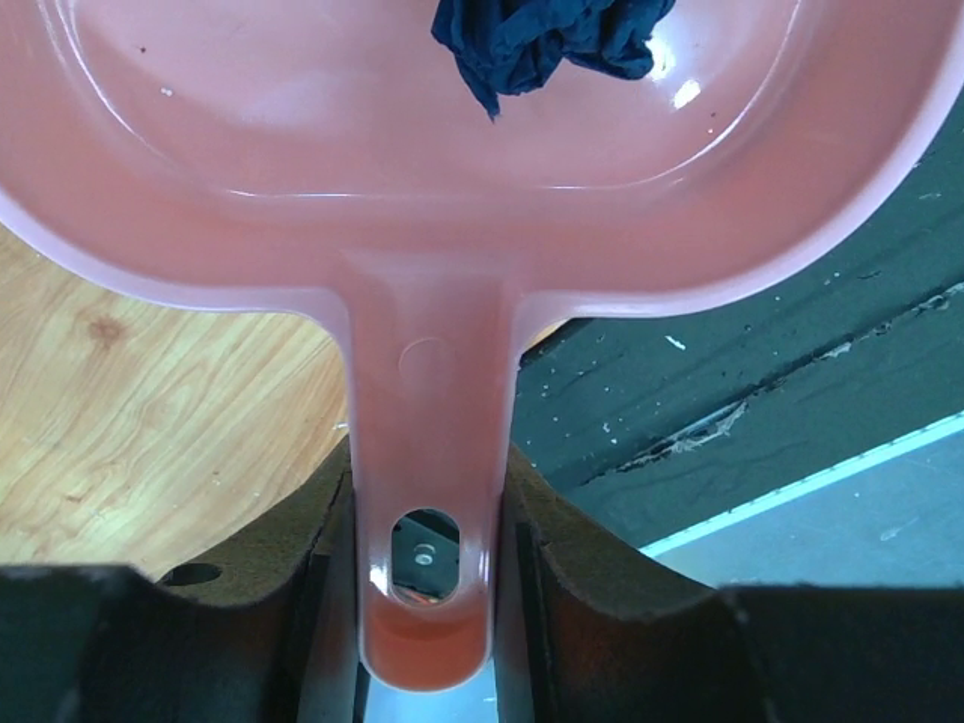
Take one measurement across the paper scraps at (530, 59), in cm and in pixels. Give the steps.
Real span: about 3.1 cm
Edge pixels: (455, 59), (651, 59)
Apparent span = 651 - 455 = 196 px
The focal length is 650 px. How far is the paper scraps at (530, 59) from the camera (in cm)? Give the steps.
Distance from the camera = focal length * real span / apparent span = 650 * 3.1 / 196 = 10.3 cm
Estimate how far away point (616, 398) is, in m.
0.233
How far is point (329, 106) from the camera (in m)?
0.115
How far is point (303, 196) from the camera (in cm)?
12.1
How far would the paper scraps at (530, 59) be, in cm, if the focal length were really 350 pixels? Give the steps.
Distance from the camera = focal length * real span / apparent span = 350 * 3.1 / 196 = 5.5 cm
